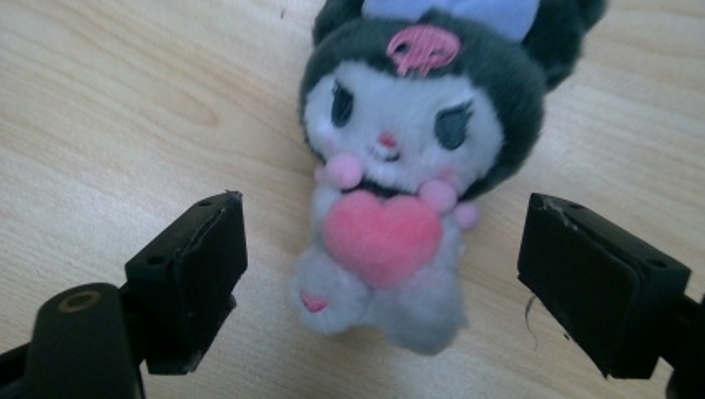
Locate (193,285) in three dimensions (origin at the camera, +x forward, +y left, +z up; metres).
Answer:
(0.070, 0.031, -0.017)

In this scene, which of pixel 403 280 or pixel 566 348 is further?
pixel 566 348

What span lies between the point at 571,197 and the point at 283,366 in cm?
13.4

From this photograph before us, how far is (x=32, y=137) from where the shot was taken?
13.9 centimetres

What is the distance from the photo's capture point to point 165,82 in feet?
0.456

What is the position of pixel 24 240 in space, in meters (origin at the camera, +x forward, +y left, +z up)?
(0.139, 0.127, -0.016)

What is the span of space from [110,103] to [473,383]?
18.2 centimetres

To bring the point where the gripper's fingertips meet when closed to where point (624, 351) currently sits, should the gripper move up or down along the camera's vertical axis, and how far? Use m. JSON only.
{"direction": "down", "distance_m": 0.022}

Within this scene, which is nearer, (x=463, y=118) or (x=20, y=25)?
(x=463, y=118)

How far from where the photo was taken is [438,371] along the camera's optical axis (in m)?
0.146

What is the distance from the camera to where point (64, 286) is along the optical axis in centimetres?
14.0

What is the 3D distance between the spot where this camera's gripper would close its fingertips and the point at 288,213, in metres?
0.045

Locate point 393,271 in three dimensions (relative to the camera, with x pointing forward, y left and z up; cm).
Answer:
(9.6, -1.1, -1.9)

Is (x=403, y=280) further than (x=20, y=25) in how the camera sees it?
No

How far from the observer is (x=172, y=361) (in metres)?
0.070

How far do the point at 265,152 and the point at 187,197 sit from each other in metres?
0.035

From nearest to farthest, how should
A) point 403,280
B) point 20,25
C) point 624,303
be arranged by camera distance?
point 624,303 < point 403,280 < point 20,25

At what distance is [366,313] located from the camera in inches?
4.09

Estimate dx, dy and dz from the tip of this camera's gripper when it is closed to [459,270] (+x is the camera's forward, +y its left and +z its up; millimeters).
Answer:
(33, -34, -22)

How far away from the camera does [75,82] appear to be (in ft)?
0.454

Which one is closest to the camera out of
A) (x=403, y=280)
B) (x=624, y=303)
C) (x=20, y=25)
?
(x=624, y=303)

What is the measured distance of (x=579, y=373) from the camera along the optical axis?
14.8cm

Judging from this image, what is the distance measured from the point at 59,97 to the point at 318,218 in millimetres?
124

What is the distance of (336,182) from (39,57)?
5.18 inches

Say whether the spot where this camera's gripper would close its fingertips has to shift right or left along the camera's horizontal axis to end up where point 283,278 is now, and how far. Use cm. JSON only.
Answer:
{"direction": "left", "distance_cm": 3.6}

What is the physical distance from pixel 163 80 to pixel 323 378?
0.436ft

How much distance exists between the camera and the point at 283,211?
142 mm
